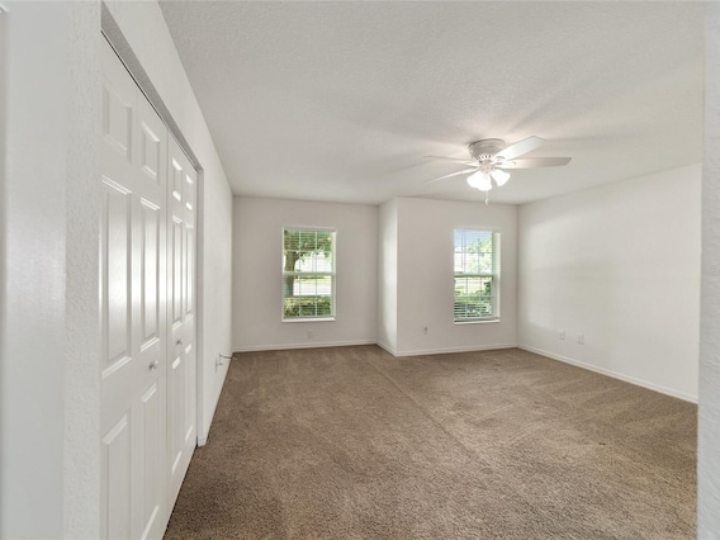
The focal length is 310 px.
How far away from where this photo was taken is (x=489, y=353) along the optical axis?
4.93 m

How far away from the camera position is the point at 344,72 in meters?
1.72

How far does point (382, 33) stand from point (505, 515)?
2533 mm

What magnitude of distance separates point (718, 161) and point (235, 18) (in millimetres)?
1699

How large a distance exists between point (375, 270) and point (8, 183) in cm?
500

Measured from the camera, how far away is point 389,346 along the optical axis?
485 centimetres

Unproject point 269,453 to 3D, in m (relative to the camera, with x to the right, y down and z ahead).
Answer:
(-0.65, 1.29, 2.14)

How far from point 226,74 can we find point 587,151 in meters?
3.10

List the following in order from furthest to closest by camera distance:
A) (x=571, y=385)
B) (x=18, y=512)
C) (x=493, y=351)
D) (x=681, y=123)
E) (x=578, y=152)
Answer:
(x=493, y=351) → (x=571, y=385) → (x=578, y=152) → (x=681, y=123) → (x=18, y=512)

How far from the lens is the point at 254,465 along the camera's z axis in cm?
200

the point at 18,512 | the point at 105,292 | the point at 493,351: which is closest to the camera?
the point at 18,512

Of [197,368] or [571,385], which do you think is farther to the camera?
[571,385]

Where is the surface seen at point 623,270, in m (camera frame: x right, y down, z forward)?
(3.23, 0.01, 3.89)

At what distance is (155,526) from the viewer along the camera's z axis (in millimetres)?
1336

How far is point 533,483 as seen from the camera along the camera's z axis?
192 centimetres

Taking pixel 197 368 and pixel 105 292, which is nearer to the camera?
pixel 105 292

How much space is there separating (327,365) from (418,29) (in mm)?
3661

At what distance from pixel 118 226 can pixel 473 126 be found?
2.36m

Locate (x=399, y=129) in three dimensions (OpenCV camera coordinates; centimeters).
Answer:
(31, -111, 244)

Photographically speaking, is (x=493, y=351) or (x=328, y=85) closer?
(x=328, y=85)

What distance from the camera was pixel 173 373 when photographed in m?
1.58

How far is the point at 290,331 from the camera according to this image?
4.91m

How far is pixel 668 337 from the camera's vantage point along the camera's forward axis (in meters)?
3.47
